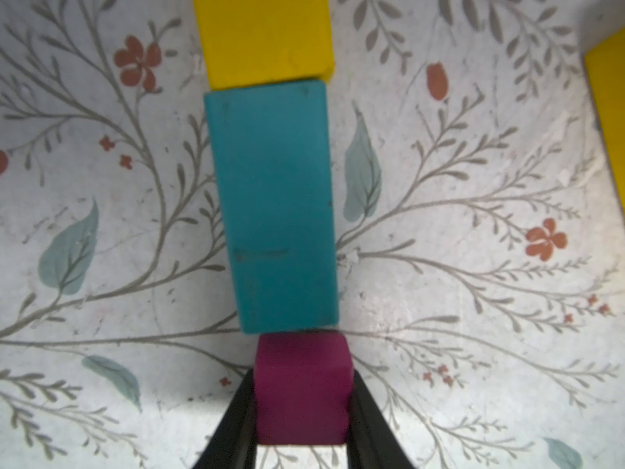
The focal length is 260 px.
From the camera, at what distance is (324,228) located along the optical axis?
0.068m

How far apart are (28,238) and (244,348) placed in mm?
74

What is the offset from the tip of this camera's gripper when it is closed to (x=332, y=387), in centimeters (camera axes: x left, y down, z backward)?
(-1.1, -0.8, 1.8)

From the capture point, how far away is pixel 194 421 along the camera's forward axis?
9.5cm

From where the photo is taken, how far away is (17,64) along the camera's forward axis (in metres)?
0.065

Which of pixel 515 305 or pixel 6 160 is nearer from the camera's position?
pixel 6 160

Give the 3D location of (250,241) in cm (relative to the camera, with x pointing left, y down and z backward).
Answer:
(1.6, 0.2, -6.7)

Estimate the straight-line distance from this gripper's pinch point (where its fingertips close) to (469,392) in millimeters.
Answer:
65

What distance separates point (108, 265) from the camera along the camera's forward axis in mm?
79

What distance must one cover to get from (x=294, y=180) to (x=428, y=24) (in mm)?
55

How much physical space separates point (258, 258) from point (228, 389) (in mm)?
55

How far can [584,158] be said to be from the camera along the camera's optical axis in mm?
86

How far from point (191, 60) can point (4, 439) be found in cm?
14.1

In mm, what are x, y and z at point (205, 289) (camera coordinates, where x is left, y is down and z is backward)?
(35, 17, -84)

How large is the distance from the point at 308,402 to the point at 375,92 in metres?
0.087

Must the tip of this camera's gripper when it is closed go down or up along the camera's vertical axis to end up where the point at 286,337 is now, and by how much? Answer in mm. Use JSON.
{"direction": "up", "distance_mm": 19}

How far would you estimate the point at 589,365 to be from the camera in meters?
0.105

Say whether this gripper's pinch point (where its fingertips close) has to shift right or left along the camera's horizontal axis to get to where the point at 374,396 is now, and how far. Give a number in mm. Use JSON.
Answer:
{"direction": "right", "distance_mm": 28}

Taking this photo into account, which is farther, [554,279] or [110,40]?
[554,279]

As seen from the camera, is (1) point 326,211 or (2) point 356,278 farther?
(2) point 356,278

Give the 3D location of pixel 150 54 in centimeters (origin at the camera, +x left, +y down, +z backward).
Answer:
(4.3, -4.5, -6.7)

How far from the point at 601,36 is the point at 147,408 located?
18.0cm

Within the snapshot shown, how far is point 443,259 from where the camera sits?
0.089 metres

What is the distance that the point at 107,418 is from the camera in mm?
92

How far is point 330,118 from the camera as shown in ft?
0.248
